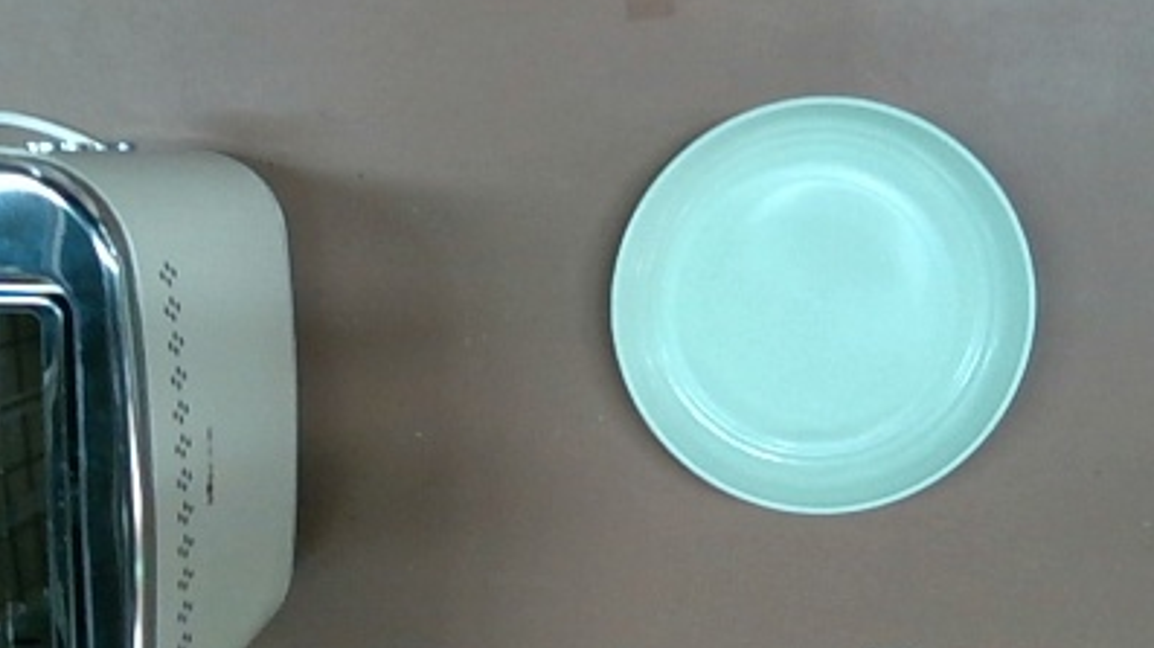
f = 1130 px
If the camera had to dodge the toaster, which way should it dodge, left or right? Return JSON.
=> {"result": "right"}
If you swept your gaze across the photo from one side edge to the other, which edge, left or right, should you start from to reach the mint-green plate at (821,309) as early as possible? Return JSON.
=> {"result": "right"}
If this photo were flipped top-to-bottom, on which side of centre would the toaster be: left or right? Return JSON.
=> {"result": "left"}
